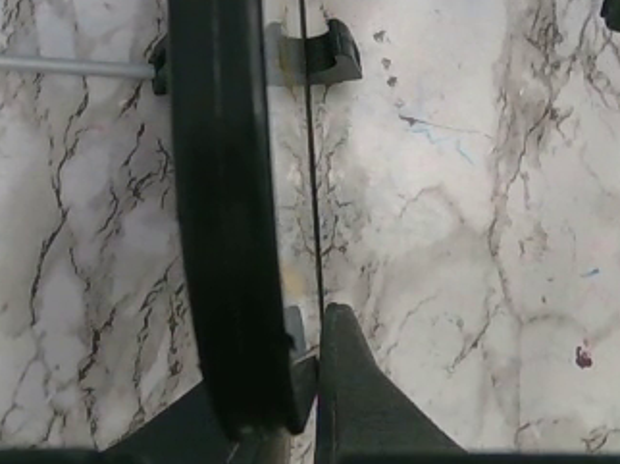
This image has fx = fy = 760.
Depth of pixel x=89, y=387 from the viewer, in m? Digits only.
0.235
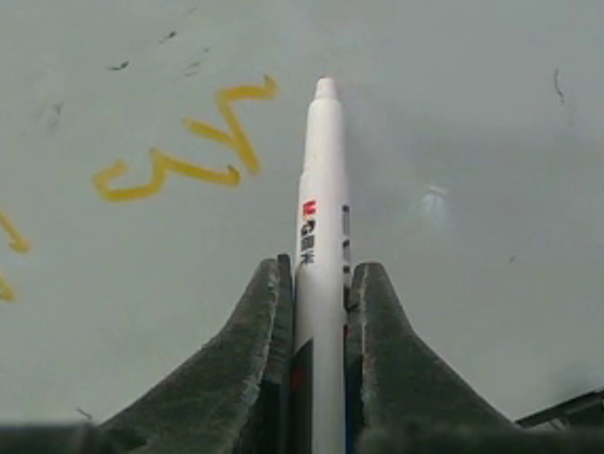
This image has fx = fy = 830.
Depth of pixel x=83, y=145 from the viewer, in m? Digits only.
0.194
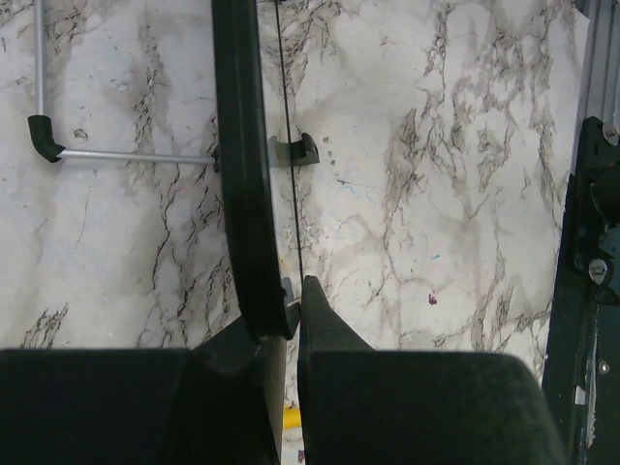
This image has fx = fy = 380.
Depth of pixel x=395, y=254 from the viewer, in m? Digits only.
0.303
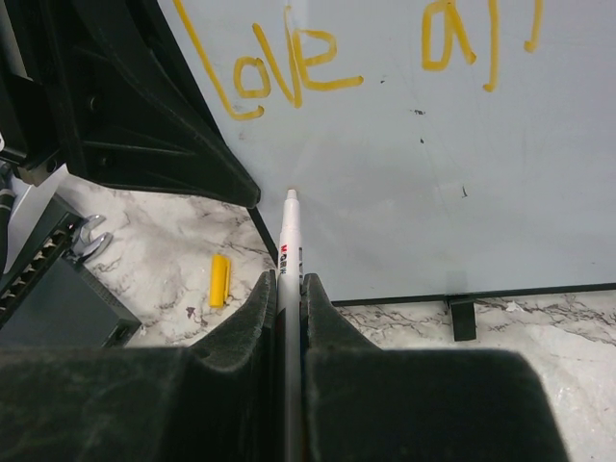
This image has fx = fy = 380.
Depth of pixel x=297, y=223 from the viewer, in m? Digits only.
0.168
